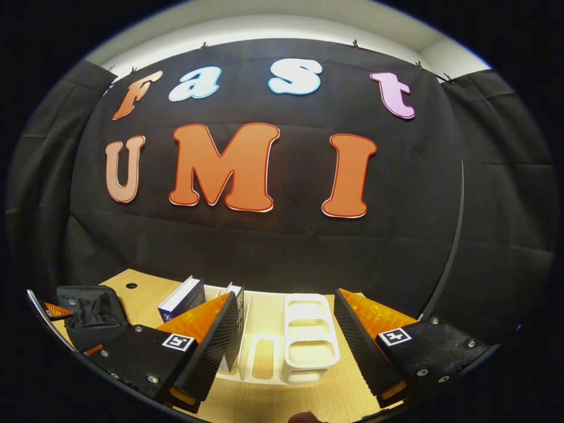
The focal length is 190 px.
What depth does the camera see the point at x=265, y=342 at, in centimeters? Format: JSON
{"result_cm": 37.1}
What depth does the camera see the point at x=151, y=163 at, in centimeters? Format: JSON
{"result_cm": 54.3}
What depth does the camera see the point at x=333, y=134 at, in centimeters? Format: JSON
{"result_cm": 52.2}
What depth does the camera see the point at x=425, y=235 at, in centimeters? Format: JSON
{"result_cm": 58.5}
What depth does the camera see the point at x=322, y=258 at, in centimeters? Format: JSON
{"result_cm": 61.5}
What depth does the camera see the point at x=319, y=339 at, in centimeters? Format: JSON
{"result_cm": 25.3}
